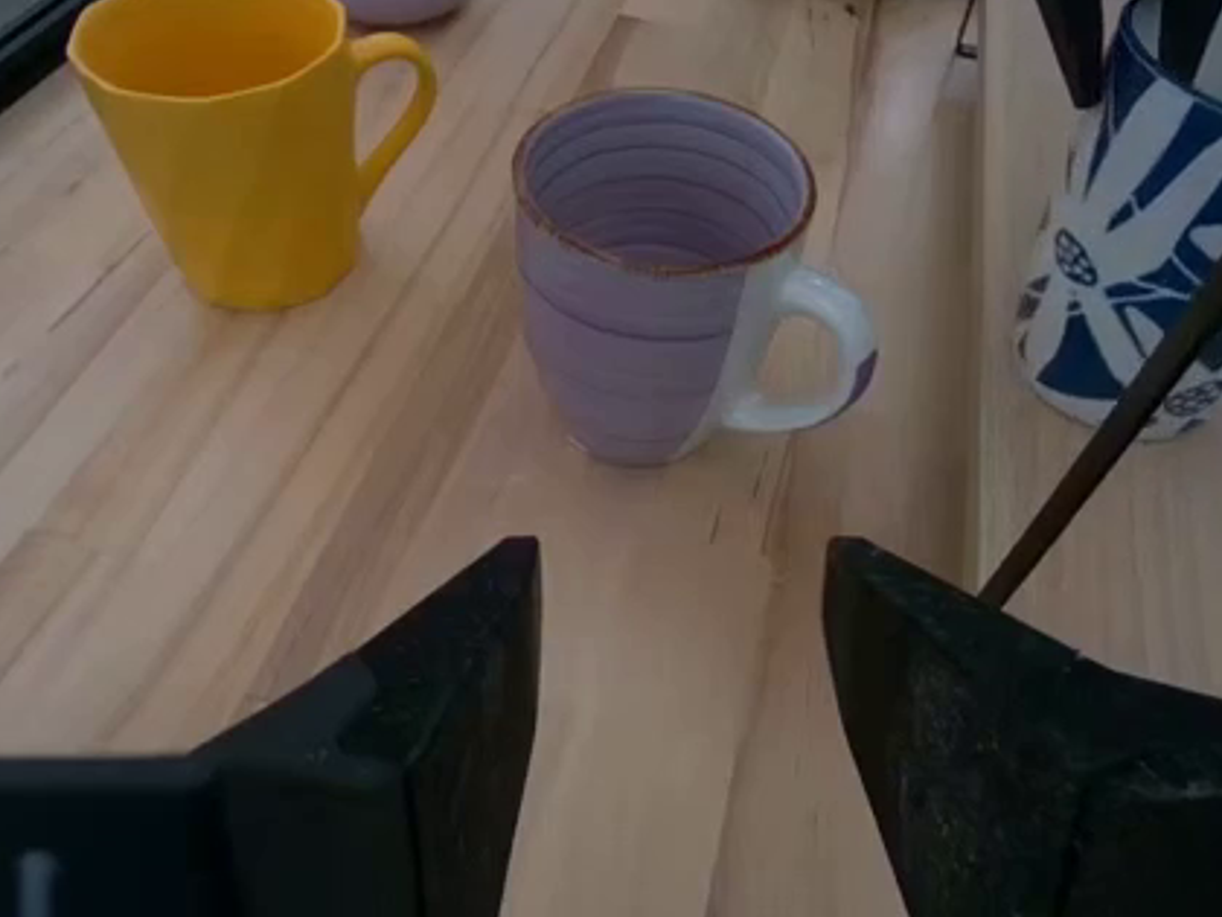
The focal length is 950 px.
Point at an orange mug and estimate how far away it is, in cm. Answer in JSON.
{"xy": [251, 117], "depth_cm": 29.5}
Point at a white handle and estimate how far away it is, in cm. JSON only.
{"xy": [845, 324], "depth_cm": 26.1}
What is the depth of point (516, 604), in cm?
8.7
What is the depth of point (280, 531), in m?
0.304
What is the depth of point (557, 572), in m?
0.301
